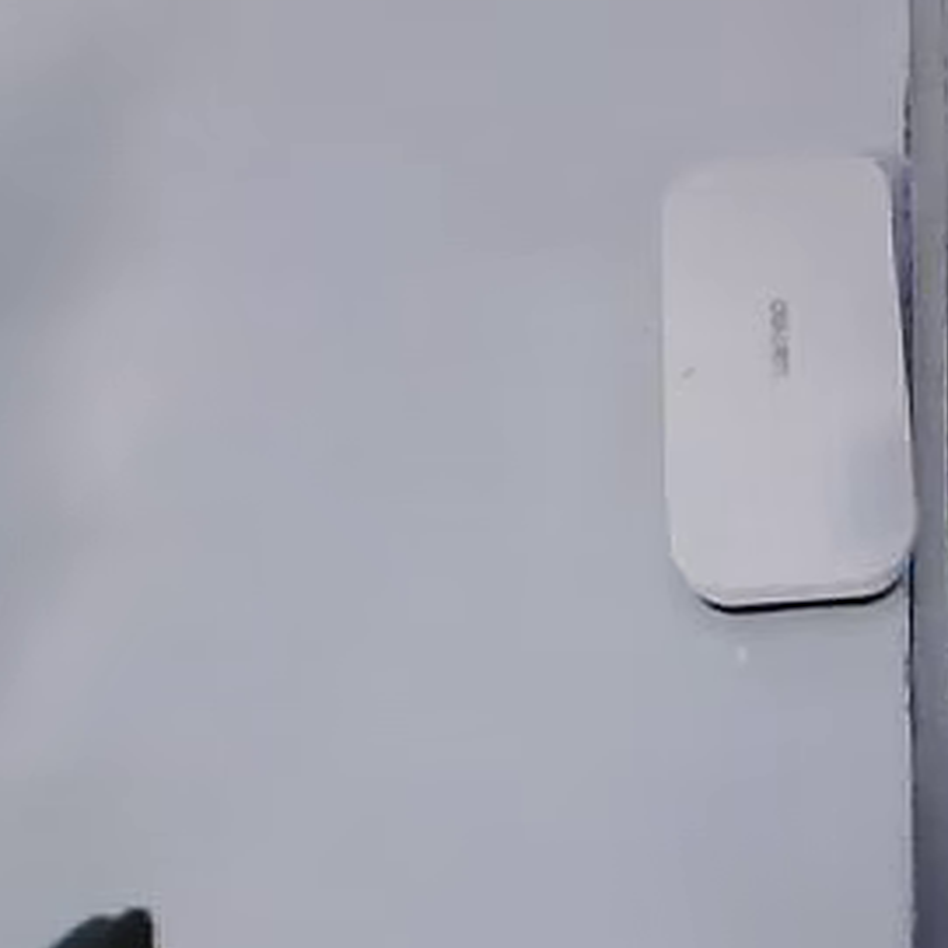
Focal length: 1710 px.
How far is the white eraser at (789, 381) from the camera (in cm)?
44.0
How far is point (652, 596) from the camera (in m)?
0.452
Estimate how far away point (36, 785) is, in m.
0.459
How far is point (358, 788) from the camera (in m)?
0.444
